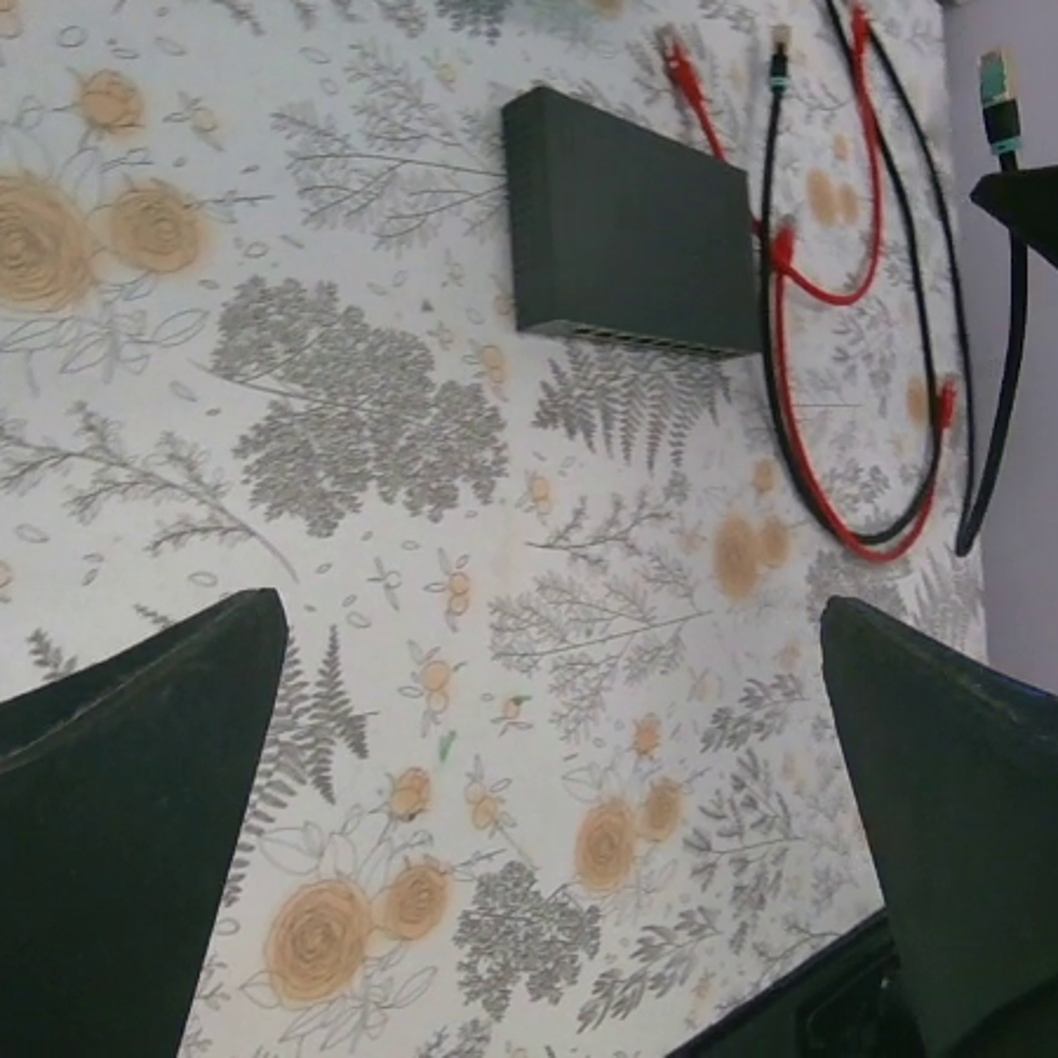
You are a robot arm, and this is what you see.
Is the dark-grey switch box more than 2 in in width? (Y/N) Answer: Y.
